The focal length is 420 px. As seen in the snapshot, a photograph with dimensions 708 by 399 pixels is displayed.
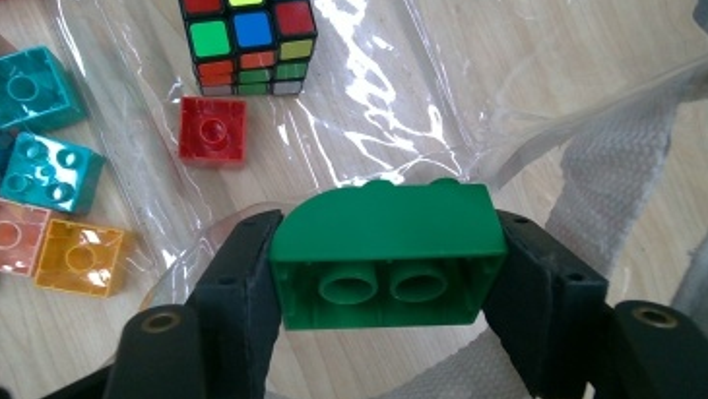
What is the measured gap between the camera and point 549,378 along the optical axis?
7.1cm

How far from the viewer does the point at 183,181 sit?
22.5 centimetres

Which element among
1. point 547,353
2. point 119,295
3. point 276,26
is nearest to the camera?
point 547,353

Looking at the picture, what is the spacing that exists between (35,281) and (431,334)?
0.202 m

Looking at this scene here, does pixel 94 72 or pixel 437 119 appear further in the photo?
pixel 437 119

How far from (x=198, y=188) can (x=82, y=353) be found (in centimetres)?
10.0

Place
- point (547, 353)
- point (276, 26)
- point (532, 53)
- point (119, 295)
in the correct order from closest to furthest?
1. point (547, 353)
2. point (276, 26)
3. point (119, 295)
4. point (532, 53)

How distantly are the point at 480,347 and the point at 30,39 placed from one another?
0.258 meters

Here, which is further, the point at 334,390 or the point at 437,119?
the point at 437,119

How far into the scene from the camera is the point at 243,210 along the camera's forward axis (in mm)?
230

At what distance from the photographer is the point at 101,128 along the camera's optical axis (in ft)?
0.716

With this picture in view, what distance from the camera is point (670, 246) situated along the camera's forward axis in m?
0.292

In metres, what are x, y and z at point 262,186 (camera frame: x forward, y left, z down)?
(0.234, 0.051, -0.007)

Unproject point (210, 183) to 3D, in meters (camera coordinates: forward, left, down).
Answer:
(0.228, 0.078, -0.009)

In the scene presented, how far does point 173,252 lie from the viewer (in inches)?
8.64

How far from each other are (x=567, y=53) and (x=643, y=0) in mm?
80

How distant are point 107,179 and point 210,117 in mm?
64

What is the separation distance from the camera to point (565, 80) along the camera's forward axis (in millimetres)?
288

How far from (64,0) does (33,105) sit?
0.219 ft

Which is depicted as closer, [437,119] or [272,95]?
[272,95]

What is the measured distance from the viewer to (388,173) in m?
0.251

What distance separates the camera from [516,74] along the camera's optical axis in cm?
27.9

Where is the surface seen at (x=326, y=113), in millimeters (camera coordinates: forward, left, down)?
(247, 16, -50)
